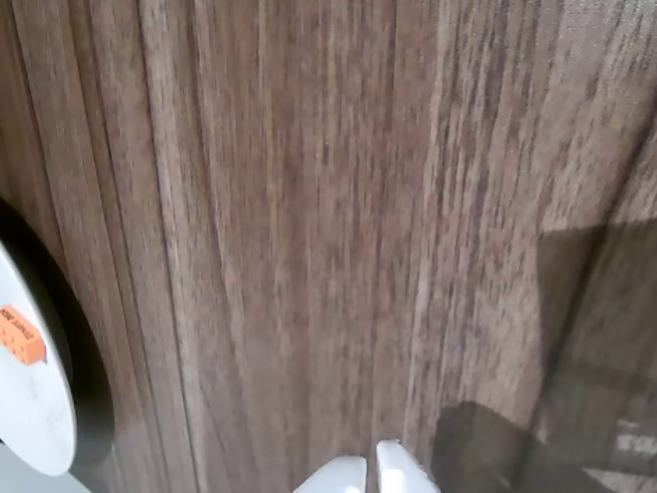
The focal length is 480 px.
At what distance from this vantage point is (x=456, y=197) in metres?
0.119

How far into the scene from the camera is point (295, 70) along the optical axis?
13.7 centimetres

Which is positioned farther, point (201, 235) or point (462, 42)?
point (201, 235)

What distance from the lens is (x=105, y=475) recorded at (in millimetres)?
328

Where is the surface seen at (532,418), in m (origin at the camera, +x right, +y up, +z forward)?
(0.052, -0.044, 0.122)

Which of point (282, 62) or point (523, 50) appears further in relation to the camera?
point (282, 62)

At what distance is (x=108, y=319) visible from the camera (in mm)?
250

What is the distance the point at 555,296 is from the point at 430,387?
4.6 cm

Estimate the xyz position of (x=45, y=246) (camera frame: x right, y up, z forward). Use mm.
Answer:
(-159, 0, 270)

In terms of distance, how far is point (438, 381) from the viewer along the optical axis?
5.34 inches

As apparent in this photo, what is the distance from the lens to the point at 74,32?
0.196 metres

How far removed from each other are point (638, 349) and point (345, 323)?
0.077 m

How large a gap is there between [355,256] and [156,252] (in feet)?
0.335

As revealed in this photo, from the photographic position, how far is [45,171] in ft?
0.799

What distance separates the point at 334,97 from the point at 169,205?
0.293 ft

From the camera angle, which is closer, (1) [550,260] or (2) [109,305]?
(1) [550,260]

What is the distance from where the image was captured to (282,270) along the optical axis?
0.161 meters

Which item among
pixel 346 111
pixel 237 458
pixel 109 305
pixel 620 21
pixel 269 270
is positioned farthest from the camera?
pixel 109 305

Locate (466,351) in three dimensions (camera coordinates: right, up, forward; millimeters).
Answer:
(37, -28, 128)

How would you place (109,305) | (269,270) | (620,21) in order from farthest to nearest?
(109,305), (269,270), (620,21)

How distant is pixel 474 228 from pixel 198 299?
0.395 feet

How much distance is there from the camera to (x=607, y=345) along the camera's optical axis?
0.350 ft

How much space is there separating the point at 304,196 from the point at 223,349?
8.3 centimetres
